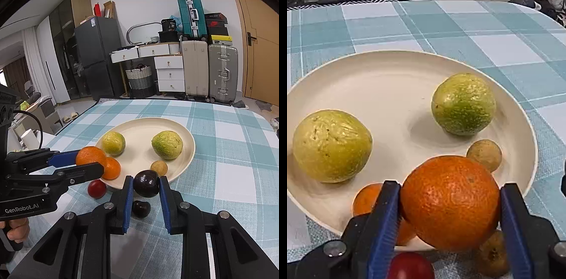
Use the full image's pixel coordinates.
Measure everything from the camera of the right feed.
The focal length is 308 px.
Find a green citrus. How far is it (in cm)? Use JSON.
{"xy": [463, 104], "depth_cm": 25.5}
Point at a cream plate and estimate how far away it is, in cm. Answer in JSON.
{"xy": [378, 77], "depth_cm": 32.3}
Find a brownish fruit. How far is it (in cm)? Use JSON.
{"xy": [493, 252], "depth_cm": 17.8}
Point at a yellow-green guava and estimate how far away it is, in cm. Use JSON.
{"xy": [332, 145], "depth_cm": 19.4}
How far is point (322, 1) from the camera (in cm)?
160.0
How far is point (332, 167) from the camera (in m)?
0.196
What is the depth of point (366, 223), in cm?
9.1
